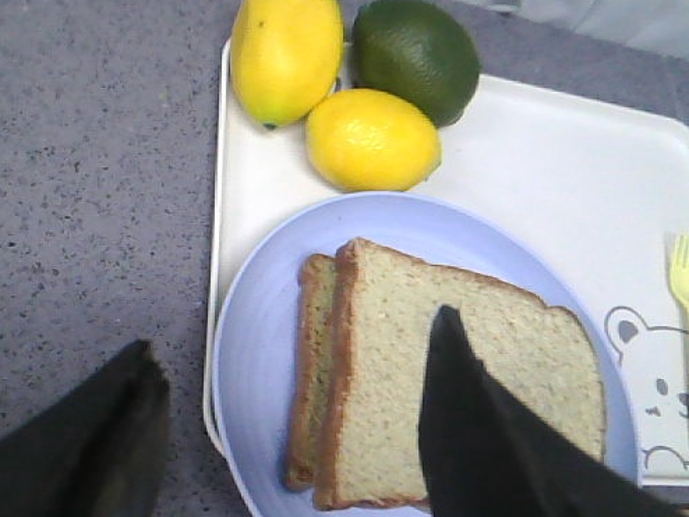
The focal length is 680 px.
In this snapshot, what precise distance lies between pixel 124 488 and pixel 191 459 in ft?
0.766

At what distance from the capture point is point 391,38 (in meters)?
0.370

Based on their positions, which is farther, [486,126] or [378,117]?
[486,126]

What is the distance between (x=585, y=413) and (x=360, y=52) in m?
0.221

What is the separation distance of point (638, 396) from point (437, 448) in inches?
14.48

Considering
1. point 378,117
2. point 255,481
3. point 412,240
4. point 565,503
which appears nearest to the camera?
point 565,503

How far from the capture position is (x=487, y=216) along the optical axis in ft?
1.465

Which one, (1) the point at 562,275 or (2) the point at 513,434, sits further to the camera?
(1) the point at 562,275

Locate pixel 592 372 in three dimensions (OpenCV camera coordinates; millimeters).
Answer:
(121, 56, 347)

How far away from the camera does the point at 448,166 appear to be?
447 millimetres

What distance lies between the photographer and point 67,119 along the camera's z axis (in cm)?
35.2

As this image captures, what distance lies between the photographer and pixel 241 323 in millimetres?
324

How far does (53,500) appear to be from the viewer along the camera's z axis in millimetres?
72

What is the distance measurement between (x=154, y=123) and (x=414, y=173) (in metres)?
0.146

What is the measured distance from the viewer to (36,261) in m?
0.320

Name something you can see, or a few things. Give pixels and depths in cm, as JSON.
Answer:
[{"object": "green lime", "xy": [417, 55], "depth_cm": 36.9}, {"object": "pale blue plate", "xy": [269, 399], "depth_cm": 32.6}, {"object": "white tray", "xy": [561, 174], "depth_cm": 48.6}]

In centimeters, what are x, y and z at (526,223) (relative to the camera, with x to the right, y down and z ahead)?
(11.9, -2.3, 45.7)

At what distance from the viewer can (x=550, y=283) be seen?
402 millimetres
